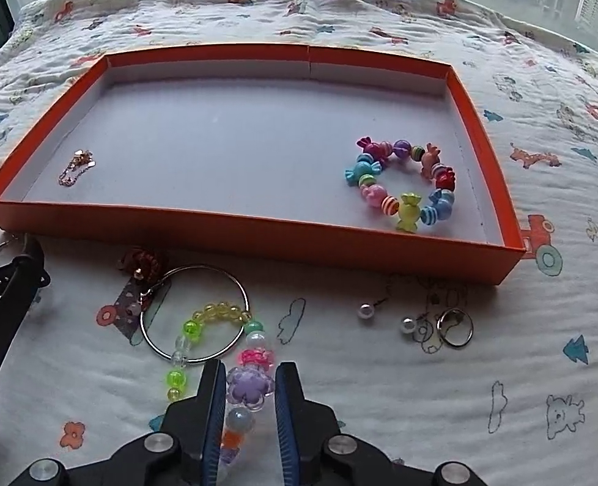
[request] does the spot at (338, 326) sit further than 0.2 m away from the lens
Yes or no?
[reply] No.
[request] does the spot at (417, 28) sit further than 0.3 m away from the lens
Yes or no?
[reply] Yes.
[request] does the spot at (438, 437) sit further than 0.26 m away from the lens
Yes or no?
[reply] No.
